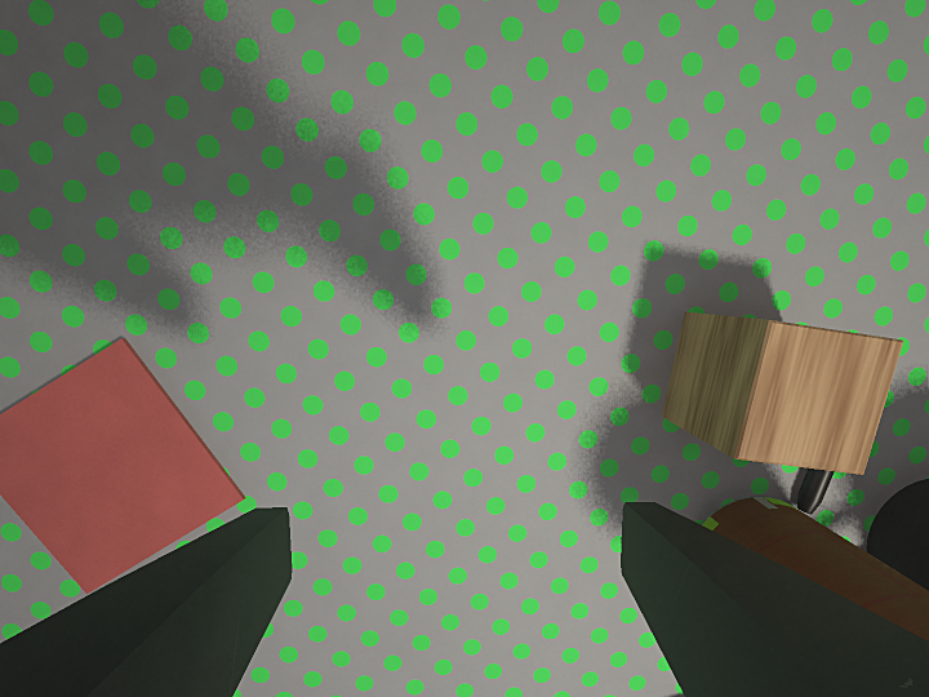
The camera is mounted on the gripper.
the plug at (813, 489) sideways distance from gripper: right by 17.0 centimetres
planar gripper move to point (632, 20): right by 7.3 centimetres and up by 17.2 centimetres
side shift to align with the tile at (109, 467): left by 15.5 centimetres
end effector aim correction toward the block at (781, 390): right by 11.2 centimetres and up by 2.6 centimetres
